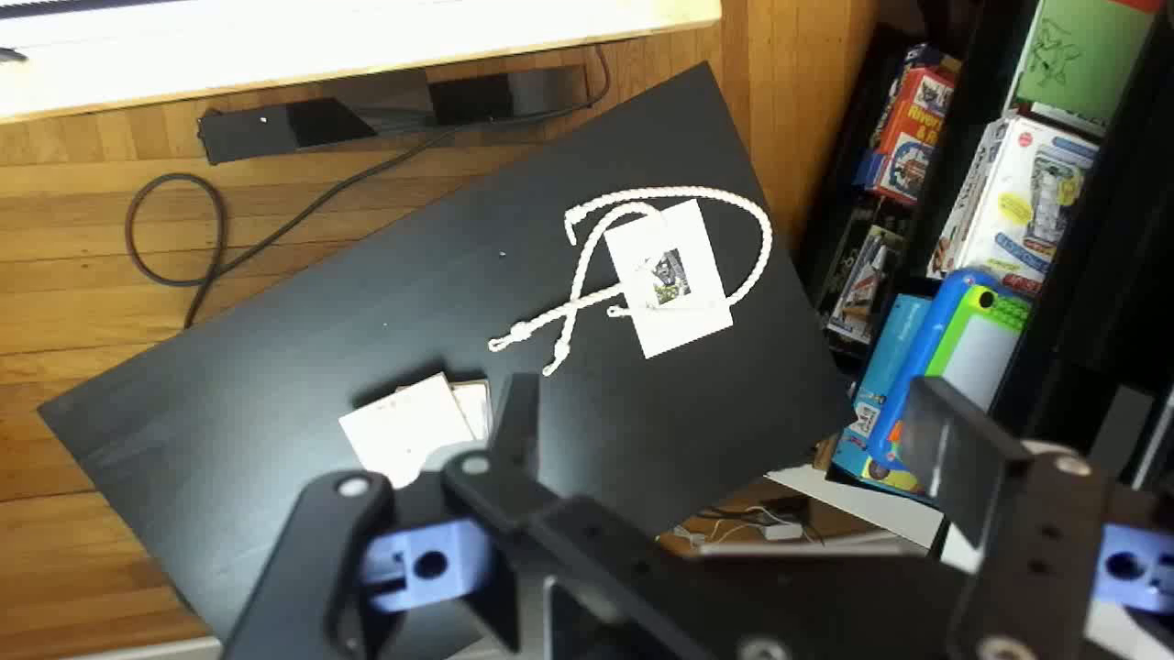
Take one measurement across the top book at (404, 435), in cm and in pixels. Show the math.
Physical size: about 13.8 cm
Edges: (358, 459), (459, 408)
Size in the image = sqrt((459 - 358)^2 + (459 - 408)^2) = 113 px
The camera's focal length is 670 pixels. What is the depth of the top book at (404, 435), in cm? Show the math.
Depth = focal length * physical size / size in the image = 670 * 13.8 / 113 = 81.8 cm
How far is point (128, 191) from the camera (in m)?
1.16
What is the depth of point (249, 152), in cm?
106.1
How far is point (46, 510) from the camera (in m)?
1.25
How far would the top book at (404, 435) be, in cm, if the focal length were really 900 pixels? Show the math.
Depth = focal length * physical size / size in the image = 900 * 13.8 / 113 = 109.9 cm
